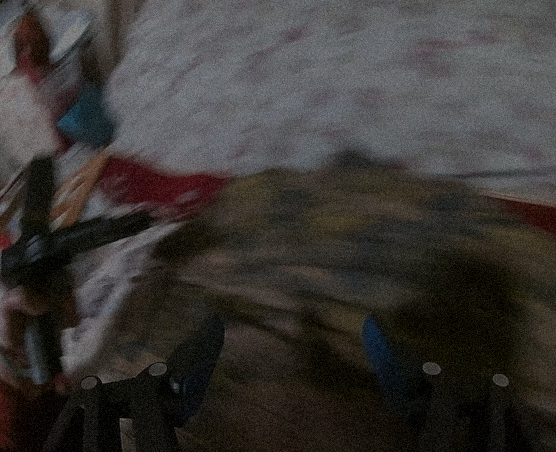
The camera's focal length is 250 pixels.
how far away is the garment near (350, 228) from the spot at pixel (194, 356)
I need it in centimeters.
~20.1 centimeters
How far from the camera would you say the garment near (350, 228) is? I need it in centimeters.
~24.5 centimeters
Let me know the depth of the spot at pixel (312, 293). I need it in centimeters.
~18.2 centimeters
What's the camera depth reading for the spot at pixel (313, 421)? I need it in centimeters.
~12.1 centimeters
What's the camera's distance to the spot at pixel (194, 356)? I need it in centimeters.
~7.7 centimeters
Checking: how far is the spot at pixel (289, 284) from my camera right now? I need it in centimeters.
~19.6 centimeters
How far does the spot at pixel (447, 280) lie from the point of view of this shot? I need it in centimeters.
~16.1 centimeters
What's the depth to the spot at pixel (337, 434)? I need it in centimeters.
~11.1 centimeters
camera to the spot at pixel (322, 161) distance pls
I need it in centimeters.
~33.3 centimeters
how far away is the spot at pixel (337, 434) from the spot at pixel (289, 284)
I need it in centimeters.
~11.7 centimeters
